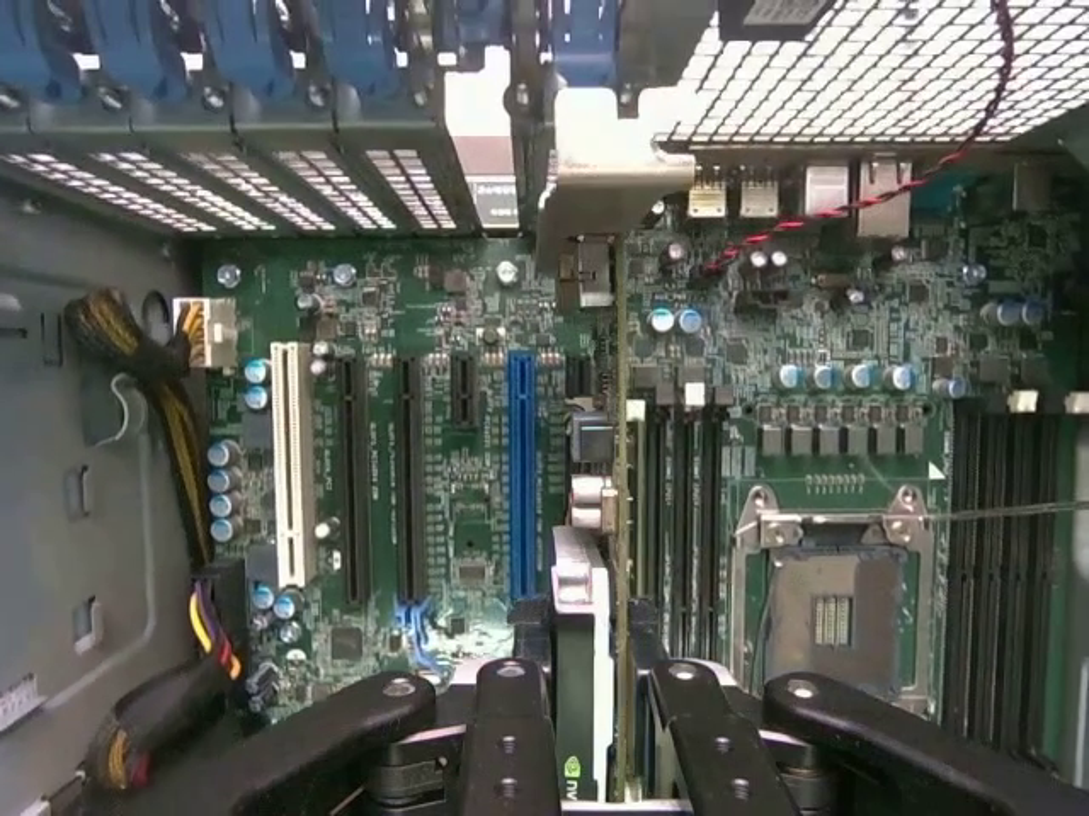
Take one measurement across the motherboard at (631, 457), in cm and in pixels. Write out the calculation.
Real span ≈ 27.3 cm
Edge pixels: (213, 469), (954, 449)
Span in pixels = √((954 - 213)² + (469 - 449)²) = 741 px
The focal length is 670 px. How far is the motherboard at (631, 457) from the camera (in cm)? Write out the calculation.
Depth = focal length × real span / span in pixels = 670 × 27.3 / 741 = 24.7 cm
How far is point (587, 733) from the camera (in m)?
0.13
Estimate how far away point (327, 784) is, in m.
0.09
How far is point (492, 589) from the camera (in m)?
0.25
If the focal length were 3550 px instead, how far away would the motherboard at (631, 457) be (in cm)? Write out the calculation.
Depth = focal length × real span / span in pixels = 3550 × 27.3 / 741 = 130.8 cm
